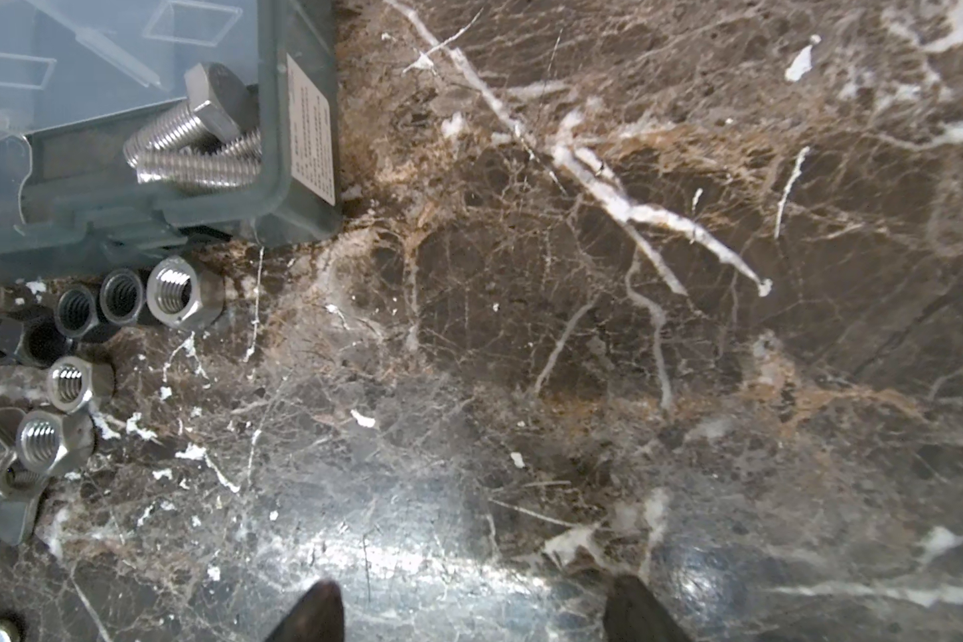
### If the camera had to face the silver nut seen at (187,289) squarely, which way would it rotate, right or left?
left

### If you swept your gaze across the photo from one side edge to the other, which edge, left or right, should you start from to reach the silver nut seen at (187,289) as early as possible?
left

